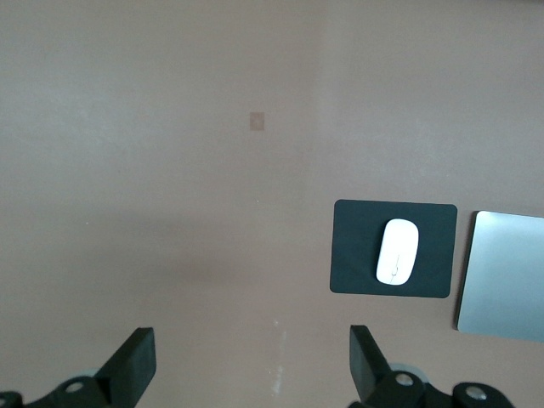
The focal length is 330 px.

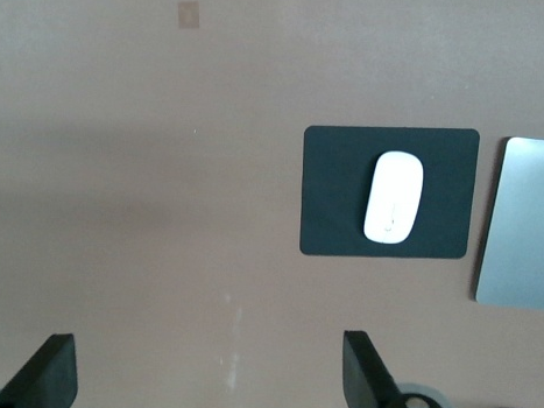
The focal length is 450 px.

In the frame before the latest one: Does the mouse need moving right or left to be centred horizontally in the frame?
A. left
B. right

A

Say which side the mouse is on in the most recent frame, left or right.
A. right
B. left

A

